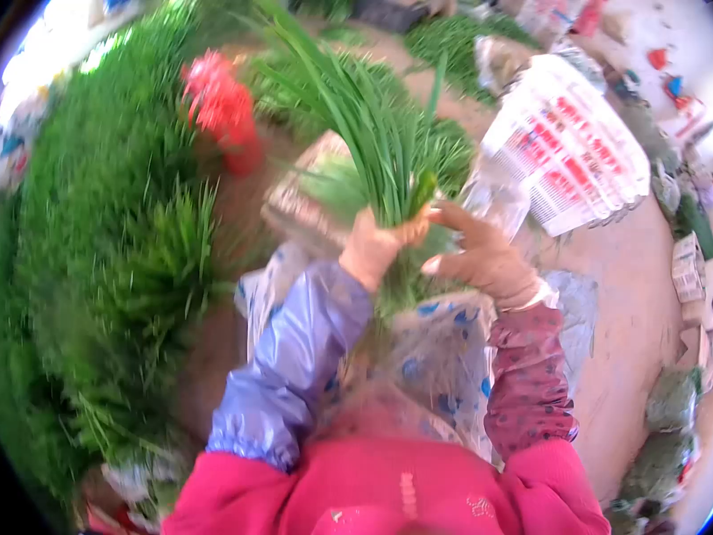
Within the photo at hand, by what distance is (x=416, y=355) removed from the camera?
495mm

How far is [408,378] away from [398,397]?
0.101m

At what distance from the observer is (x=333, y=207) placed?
0.716m

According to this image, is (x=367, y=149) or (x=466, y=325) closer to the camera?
(x=367, y=149)

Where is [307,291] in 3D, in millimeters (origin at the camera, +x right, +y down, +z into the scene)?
(-55, 27, 307)

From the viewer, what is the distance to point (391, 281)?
39.3 centimetres

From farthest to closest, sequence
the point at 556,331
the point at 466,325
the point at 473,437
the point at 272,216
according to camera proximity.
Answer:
the point at 272,216 > the point at 466,325 > the point at 473,437 > the point at 556,331

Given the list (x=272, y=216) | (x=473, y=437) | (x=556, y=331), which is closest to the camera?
(x=556, y=331)

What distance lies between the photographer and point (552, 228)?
3.393 ft

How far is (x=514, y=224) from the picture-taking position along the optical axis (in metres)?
1.028

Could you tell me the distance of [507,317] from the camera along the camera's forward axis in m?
0.285

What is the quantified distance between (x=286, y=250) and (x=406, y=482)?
20.51 inches

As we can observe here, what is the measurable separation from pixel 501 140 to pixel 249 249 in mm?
1102

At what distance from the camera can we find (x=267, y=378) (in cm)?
28.2

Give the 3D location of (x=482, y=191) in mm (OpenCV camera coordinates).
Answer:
(504, -308, 988)

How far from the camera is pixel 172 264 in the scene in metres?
0.495

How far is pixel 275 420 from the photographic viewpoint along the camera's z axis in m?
0.229

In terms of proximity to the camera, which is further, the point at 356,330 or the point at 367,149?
the point at 356,330

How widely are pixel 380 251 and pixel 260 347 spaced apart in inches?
7.23

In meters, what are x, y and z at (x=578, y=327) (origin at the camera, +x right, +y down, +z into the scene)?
(1.052, 0.296, 0.962)

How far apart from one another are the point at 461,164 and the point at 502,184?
21.0 centimetres

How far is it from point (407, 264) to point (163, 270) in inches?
19.64

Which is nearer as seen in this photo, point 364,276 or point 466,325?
point 364,276
